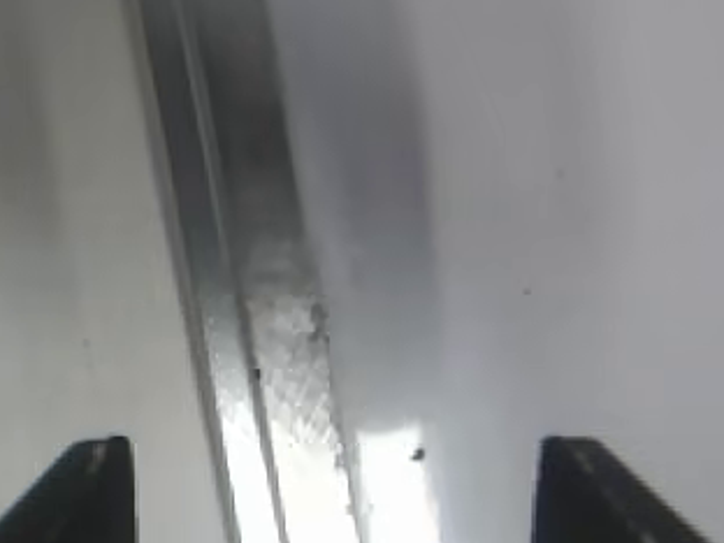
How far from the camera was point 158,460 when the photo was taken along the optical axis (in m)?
0.169

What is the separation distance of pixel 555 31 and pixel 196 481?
0.084 m

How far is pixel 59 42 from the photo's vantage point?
0.504 feet

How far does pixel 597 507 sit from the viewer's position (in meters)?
0.101

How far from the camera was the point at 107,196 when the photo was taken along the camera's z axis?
159 mm

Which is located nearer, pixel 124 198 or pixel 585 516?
pixel 585 516

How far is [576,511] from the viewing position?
10.3cm

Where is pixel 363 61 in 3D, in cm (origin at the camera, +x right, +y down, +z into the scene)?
(0.0, -2.9, 15.7)

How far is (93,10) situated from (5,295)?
1.66 inches

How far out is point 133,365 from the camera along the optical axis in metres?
0.165

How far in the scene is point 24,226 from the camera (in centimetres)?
15.8

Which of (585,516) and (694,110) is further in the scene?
(694,110)

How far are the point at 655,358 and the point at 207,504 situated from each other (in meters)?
0.070

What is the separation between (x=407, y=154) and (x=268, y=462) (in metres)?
0.049

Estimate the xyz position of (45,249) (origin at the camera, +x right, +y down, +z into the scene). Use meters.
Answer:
(-0.045, -0.003, 0.159)

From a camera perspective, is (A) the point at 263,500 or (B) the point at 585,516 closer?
(B) the point at 585,516

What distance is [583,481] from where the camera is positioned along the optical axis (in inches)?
4.19

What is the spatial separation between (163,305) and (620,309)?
0.067 metres

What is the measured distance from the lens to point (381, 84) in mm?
158

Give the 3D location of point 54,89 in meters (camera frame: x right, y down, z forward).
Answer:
(-0.043, -0.025, 0.155)

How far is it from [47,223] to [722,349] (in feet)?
0.329
